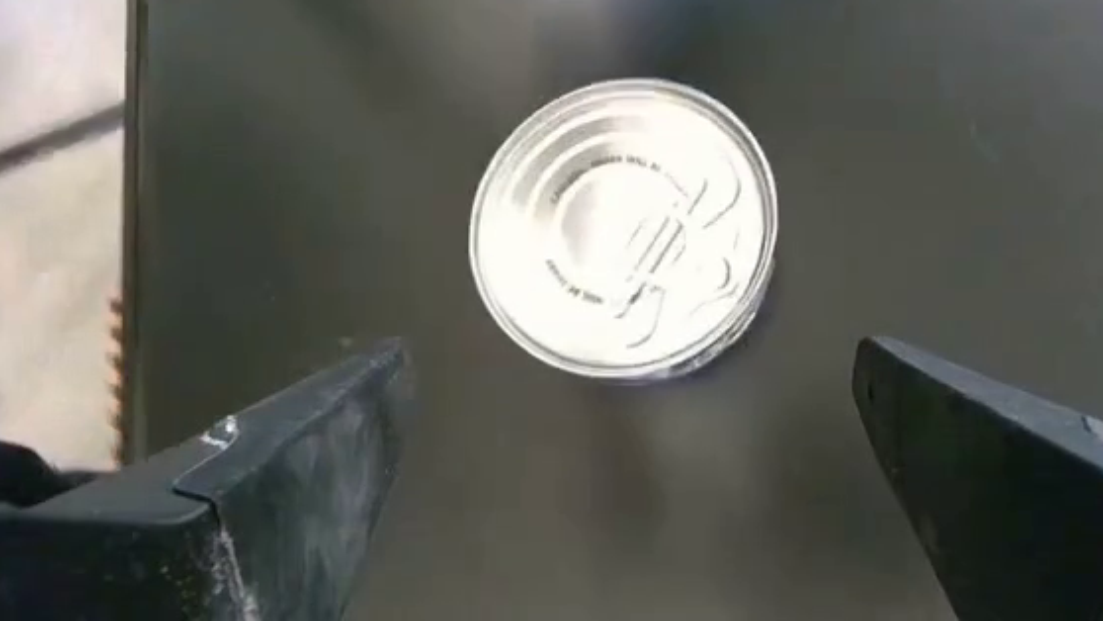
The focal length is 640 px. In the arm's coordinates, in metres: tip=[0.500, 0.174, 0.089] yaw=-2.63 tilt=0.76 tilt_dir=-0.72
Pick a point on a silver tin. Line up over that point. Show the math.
Silver tin: pixel (623, 208)
Spot straight below the gripper: (712, 423)
Error right in the image: about -0.020 m
Error up in the image: about 0.062 m
Image right, in the arm's axes = (cos(yaw), sin(yaw)) = (cos(-2.63), sin(-2.63)) = (-0.872, -0.490)
Image up, in the arm's axes = (-sin(yaw), cos(yaw)) = (0.490, -0.872)
Move = error right * image right + error up * image up = -0.020 * (-0.872, -0.490) + 0.062 * (0.490, -0.872) = (0.048, -0.044) m
Goal = tip + move = (0.500, 0.174) + (0.048, -0.044) = (0.548, 0.130) m
Distance to move = sqrt(0.048^2 + (-0.044)^2) = 0.065 m
Already lined up (within 0.02 m)? 0.065 >= 0.02, so no
